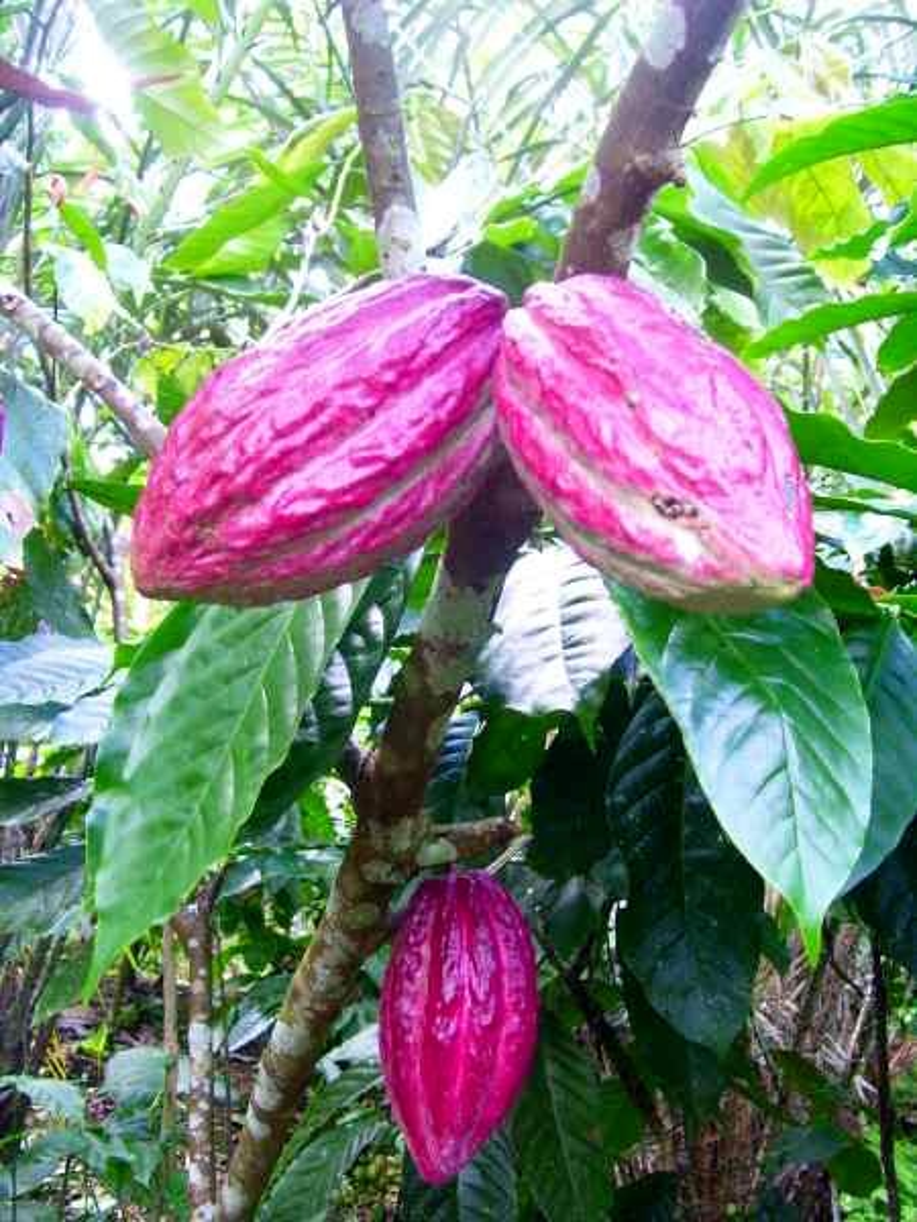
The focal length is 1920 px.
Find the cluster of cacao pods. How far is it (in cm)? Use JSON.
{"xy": [433, 428], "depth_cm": 73.2}
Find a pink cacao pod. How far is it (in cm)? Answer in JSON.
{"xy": [325, 447], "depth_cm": 72.6}
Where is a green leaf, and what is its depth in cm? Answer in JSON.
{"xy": [198, 750], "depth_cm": 84.7}
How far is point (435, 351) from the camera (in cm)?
73.8
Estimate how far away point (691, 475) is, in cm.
67.6
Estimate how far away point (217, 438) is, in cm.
73.1
